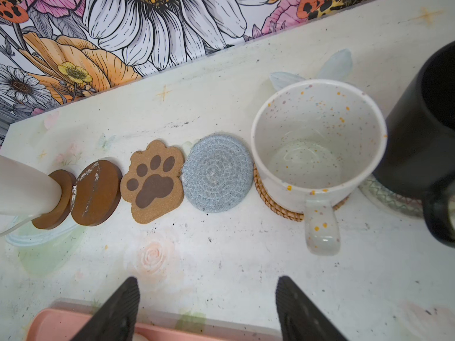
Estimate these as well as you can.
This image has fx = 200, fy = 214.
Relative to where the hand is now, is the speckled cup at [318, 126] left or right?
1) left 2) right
2

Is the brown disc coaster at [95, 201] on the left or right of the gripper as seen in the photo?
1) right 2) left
2

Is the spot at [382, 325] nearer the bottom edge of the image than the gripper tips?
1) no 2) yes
2

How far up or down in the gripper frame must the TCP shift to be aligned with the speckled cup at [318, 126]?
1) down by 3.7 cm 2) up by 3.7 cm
2

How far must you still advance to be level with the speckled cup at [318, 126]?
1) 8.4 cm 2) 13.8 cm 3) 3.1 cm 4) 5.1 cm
2

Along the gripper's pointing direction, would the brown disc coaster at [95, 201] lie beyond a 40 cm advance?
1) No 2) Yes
1

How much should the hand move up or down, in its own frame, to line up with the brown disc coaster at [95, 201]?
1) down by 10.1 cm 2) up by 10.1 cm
1

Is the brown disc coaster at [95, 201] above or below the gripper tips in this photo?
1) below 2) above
2

